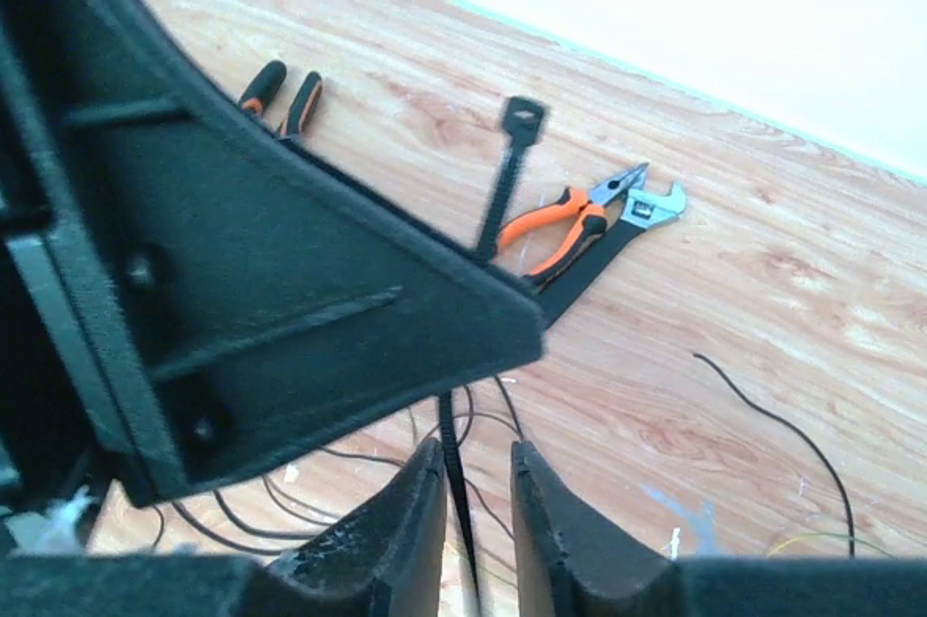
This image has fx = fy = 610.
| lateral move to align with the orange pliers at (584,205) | Right: 9 cm. |
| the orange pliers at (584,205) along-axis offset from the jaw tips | 33 cm. |
